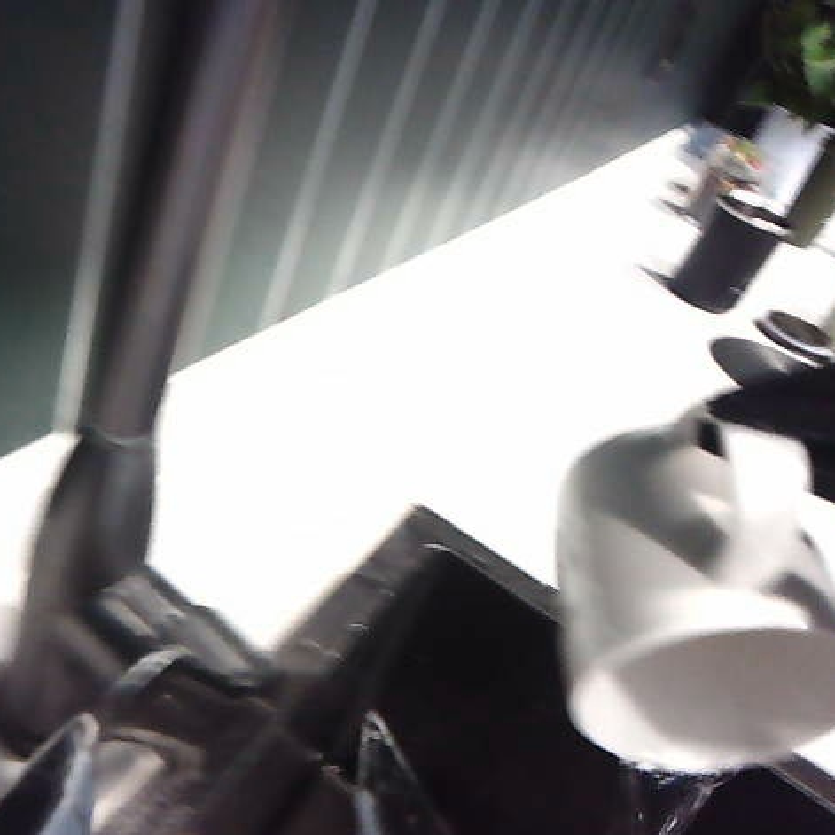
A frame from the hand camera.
distance from camera to the small dark cylindrical container? A rough figure will do.
About 85 centimetres from the camera.
Would the small dark cylindrical container go between two walls 10 centimetres apart? Return a boolean.
true
Compute the norm of the vector from the small dark cylindrical container near (x=745, y=231) to the leafy green plant near (x=809, y=34). A rough figure will do.
About 79 centimetres, straight-line.
How far from the camera would you say the leafy green plant near (x=809, y=34) is? A rough figure will do.
Close to 136 centimetres.
